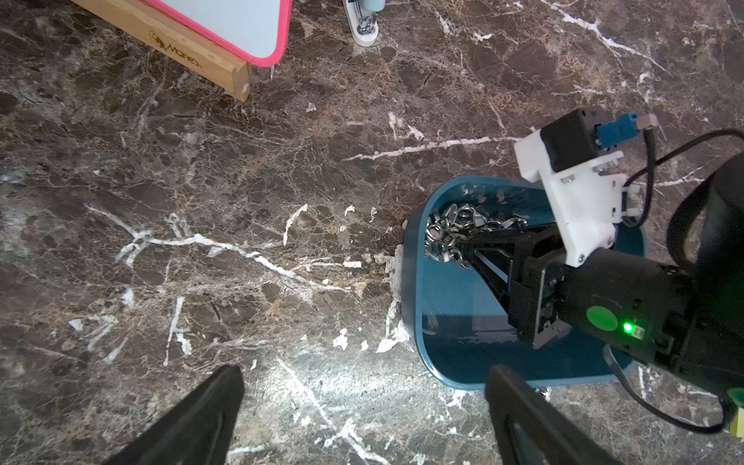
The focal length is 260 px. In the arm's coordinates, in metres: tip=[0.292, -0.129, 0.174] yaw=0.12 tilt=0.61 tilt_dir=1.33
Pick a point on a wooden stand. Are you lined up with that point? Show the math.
Wooden stand: pixel (130, 15)
Going straight down, the gripper lands at: (323, 304)
Gap right in the picture ≈ -0.138 m
Gap up in the picture ≈ 0.194 m
Picture right, in the arm's axes = (cos(yaw), sin(yaw)) = (cos(0.12), sin(0.12)) = (0.993, 0.120)
Picture up, in the arm's axes = (-sin(yaw), cos(yaw)) = (-0.120, 0.993)
Move = gap right · picture right + gap up · picture up = -0.138 · (0.993, 0.120) + 0.194 · (-0.120, 0.993) = (-0.160, 0.176) m
Goal = tip + move = (0.292, -0.129) + (-0.160, 0.176) = (0.132, 0.047) m
Distance to move = √((-0.160)² + 0.176²) = 0.238 m
Lined up (within 0.02 m)? 0.238 ≥ 0.02, so no
